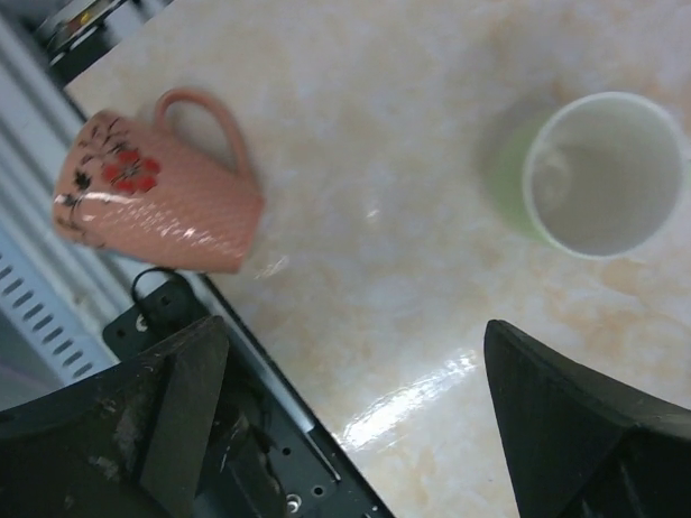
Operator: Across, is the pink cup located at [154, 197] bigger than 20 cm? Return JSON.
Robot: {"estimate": false}
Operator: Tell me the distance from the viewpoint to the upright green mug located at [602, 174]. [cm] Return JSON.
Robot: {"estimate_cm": 31}
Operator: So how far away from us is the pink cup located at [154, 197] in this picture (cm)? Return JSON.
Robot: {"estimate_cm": 26}
